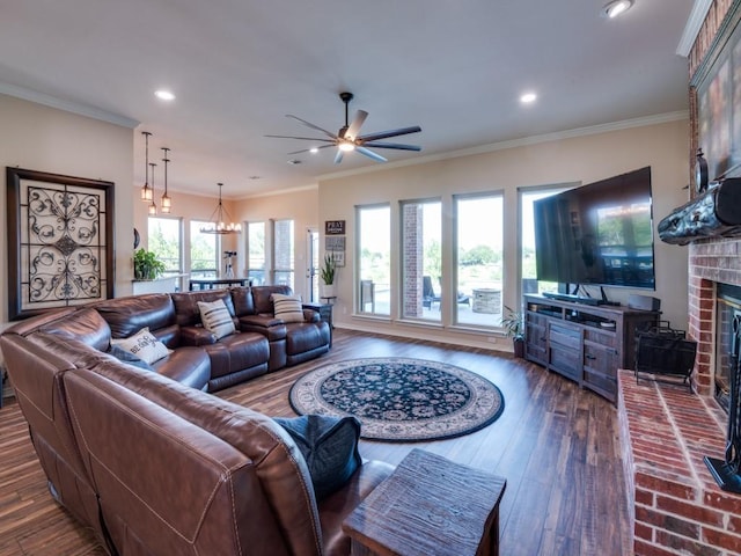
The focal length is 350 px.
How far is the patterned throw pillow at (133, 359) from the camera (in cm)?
226.8
